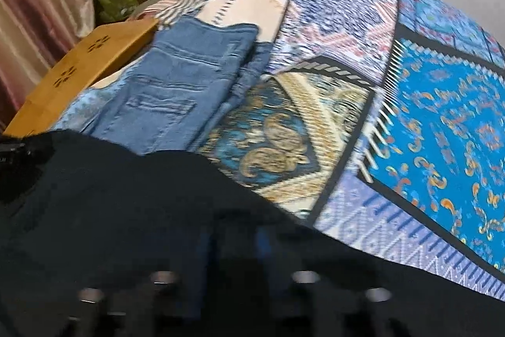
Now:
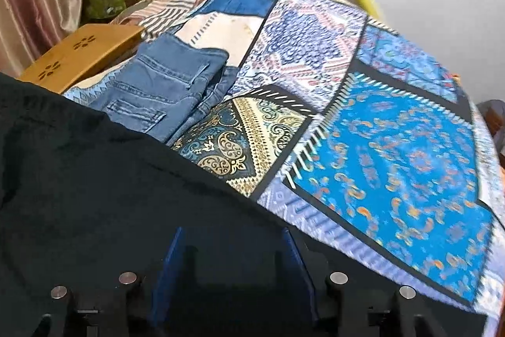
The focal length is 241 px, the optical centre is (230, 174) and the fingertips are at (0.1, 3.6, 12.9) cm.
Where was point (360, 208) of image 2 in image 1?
[444, 200]
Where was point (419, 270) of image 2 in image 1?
[500, 269]
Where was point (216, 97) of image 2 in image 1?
[252, 77]
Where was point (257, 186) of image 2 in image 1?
[326, 184]
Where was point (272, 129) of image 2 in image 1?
[333, 107]
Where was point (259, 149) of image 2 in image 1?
[321, 135]
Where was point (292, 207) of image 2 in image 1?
[370, 208]
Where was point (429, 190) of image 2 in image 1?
[502, 171]
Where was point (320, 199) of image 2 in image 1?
[401, 194]
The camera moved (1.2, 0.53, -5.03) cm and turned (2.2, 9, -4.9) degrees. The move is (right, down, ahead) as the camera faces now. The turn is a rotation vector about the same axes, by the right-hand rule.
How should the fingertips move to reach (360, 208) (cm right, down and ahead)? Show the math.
Same point in image 1: (444, 200)
Lens distortion: too large to triangulate
Depth ≈ 19.0 cm
Right of the camera ≈ 11.5 cm
Down from the camera ≈ 3.0 cm
Offset = (right, down, depth) - fingertips = (11.5, 3.0, 19.0) - (0.1, 3.6, 12.9) = (11.4, -0.6, 6.1) cm
Would closing now pinch that exact spot? no
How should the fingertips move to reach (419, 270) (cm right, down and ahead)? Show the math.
Same point in image 1: (500, 269)
Lens distortion: too large to triangulate
Depth ≈ 15.9 cm
Right of the camera ≈ 17.5 cm
Down from the camera ≈ 8.9 cm
Offset = (right, down, depth) - fingertips = (17.5, 8.9, 15.9) - (0.1, 3.6, 12.9) = (17.4, 5.3, 3.0) cm
Would closing now pinch that exact spot? no
